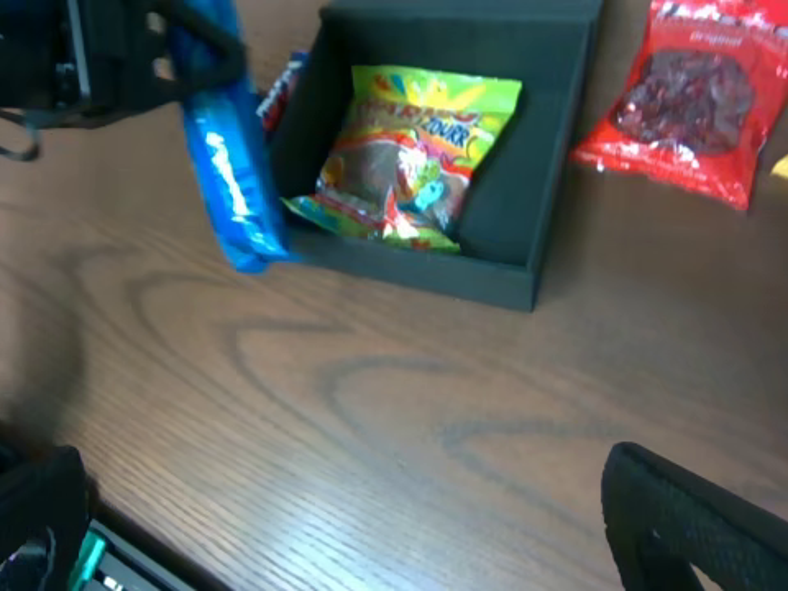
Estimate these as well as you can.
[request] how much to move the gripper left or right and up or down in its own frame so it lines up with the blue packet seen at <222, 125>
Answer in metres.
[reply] It's 0.064 m left and 0.033 m up.
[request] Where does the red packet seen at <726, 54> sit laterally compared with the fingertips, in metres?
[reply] 0.260 m right, roughly.
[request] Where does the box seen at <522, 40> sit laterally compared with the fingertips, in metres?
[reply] 0.128 m right, roughly.
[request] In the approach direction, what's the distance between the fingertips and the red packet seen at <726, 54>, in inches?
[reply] Looks like 12.5 in.
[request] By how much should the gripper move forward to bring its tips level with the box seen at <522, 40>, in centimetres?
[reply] 34.0 cm from the fingertips.
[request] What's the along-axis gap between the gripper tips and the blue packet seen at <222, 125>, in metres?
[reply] 0.233 m more.
